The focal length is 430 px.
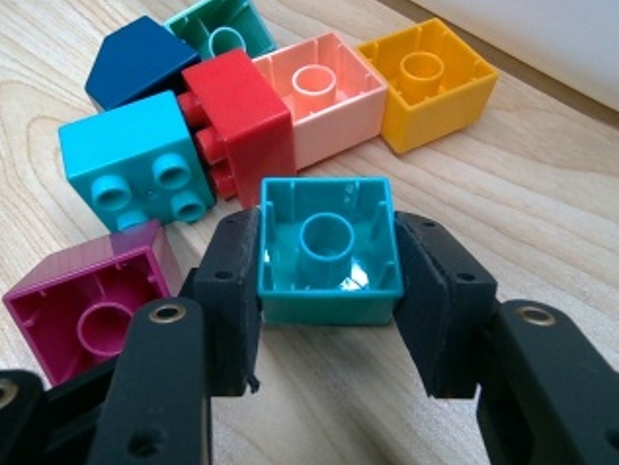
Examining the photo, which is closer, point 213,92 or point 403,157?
point 213,92

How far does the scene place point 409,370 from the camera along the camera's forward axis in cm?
10.5

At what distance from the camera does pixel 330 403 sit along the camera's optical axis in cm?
10.1

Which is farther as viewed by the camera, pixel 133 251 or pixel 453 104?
pixel 453 104

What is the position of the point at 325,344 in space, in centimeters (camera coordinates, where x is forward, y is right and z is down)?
(10.9, 0.4, 2.9)

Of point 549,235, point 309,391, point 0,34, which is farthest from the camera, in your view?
point 0,34

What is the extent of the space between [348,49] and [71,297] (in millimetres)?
102

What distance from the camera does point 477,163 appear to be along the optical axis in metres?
0.14

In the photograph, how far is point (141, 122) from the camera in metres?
0.11

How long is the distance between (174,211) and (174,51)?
47 mm

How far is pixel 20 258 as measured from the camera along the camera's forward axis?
0.12m

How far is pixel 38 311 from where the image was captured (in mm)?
78

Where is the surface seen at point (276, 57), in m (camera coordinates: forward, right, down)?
(0.129, -0.010, -0.054)

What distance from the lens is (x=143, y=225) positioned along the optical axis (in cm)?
11.4

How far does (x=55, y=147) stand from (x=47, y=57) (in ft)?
0.17

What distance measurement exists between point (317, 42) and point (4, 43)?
0.471ft

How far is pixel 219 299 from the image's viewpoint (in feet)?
0.23

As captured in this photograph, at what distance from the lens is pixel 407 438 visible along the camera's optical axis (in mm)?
97

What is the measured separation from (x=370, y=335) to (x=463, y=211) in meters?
0.05

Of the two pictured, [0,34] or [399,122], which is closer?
[399,122]

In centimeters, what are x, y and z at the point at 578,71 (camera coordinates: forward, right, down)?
(13.4, 8.3, -5.0)

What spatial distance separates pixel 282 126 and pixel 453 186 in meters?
0.06

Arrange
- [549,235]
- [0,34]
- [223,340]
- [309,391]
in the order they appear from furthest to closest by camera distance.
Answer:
[0,34]
[549,235]
[309,391]
[223,340]
